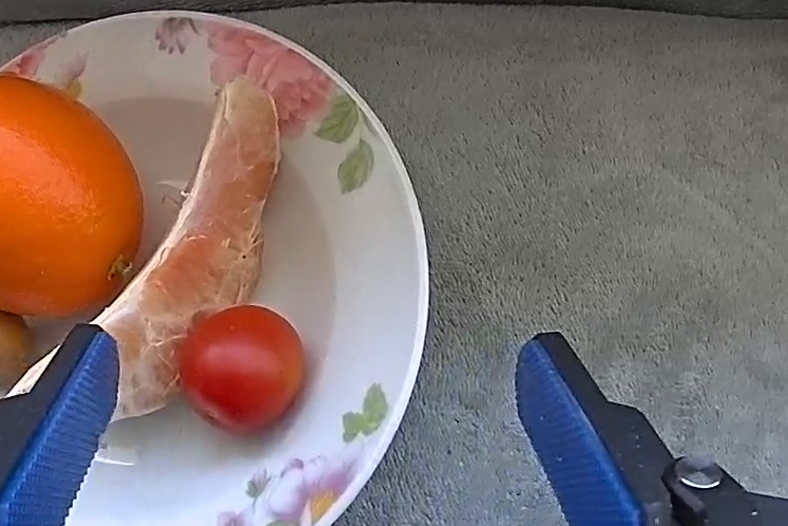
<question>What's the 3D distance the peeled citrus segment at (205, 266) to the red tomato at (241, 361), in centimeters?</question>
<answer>About 2.8 cm apart.</answer>
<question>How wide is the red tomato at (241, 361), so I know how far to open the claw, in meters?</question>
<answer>0.031 m, roughly.</answer>
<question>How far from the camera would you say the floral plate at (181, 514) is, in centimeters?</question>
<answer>15.2 cm or so.</answer>
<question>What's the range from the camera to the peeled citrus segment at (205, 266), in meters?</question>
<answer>The depth is 0.167 m.</answer>
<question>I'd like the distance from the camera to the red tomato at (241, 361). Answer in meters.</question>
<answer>Approximately 0.152 m.</answer>
